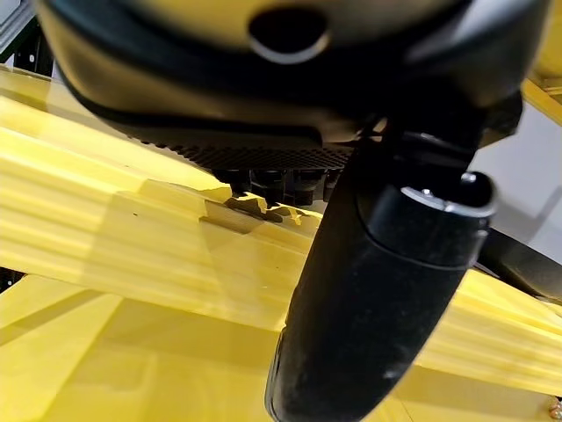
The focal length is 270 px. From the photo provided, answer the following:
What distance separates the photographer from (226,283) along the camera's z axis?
0.381 feet

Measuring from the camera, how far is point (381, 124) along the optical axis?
0.063m

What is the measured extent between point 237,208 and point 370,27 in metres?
0.085

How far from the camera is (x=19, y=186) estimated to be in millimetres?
98

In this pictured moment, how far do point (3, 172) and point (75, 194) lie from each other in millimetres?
23

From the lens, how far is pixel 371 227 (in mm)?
65

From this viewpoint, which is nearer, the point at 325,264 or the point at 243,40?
the point at 243,40

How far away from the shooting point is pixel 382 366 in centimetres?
7.7

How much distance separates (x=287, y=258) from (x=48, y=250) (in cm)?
9.7

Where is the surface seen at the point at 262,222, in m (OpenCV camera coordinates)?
(-0.013, 0.001, 0.114)

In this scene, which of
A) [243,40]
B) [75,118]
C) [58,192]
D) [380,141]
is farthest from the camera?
[75,118]

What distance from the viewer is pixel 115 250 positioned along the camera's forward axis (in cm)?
11.0

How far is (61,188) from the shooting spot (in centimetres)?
10.2

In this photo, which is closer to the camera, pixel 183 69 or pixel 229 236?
pixel 183 69

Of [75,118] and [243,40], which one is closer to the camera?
[243,40]

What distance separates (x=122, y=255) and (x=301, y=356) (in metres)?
0.084

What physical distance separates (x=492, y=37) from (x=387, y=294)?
0.058 metres

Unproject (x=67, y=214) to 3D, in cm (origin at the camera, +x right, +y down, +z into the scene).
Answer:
(-9.0, -0.3, 10.5)

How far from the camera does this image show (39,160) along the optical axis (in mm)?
100

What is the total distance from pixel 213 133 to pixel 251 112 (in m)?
0.013

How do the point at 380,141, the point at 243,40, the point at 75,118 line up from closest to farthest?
the point at 243,40
the point at 380,141
the point at 75,118

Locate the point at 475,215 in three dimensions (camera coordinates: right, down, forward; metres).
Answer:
(0.041, -0.001, 0.060)

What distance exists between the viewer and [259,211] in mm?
121
